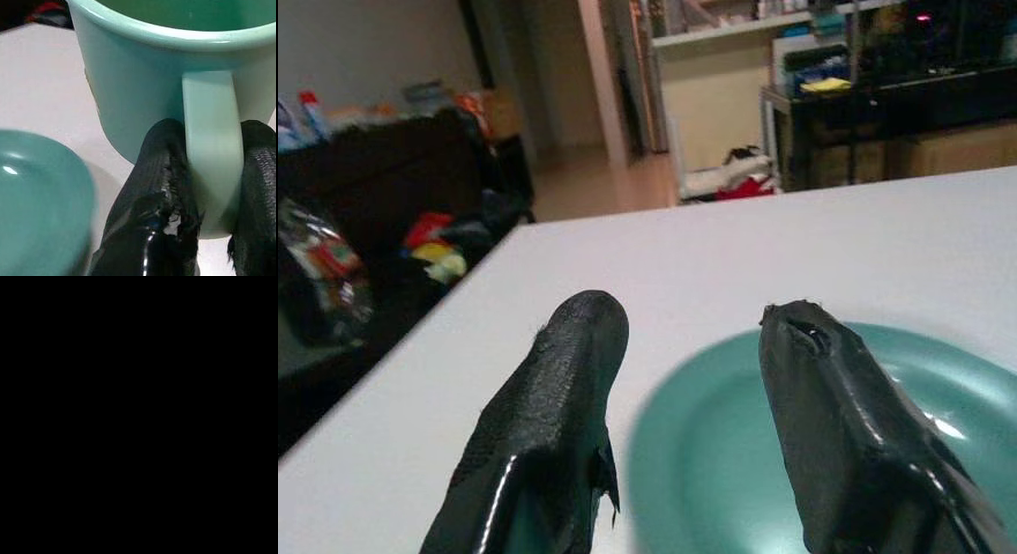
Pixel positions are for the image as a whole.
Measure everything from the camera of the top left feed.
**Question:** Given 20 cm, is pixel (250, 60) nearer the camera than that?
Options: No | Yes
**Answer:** Yes

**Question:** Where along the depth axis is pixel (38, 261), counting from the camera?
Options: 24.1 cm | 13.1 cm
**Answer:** 24.1 cm

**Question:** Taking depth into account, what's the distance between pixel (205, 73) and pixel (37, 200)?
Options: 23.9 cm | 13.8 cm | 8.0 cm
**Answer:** 23.9 cm

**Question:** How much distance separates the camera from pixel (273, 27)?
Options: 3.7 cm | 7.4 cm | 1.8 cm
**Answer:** 7.4 cm

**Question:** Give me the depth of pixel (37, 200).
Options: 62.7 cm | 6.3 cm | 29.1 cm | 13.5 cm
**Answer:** 29.1 cm

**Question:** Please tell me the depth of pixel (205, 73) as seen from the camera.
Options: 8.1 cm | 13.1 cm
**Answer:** 8.1 cm

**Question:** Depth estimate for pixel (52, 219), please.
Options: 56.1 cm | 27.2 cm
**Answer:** 27.2 cm

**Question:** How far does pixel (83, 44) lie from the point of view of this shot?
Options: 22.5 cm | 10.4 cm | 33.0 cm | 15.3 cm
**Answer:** 10.4 cm

